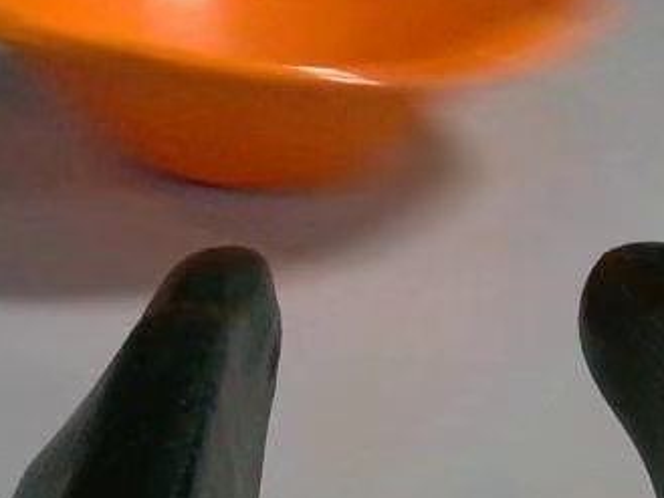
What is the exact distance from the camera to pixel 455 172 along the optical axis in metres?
0.263

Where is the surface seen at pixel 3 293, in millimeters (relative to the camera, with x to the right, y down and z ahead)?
(-74, 10, 190)

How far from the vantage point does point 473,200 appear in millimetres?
248

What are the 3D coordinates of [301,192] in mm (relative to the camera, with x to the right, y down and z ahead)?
(-9, -17, 242)

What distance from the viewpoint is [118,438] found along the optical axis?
6.6cm

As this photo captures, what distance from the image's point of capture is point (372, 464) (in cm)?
15.3

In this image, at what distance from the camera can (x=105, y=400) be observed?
7.0 centimetres

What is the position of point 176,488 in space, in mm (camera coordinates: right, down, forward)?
(-11, 18, 62)

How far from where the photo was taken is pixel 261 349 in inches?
3.70

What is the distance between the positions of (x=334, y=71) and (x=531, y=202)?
0.105 m

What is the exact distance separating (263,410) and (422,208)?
15.2 centimetres

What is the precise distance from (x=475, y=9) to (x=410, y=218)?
8.7 cm

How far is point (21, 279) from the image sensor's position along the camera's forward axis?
195 mm

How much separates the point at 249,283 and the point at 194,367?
20mm

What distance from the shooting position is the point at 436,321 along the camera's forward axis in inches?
7.67

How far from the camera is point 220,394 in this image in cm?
7.2
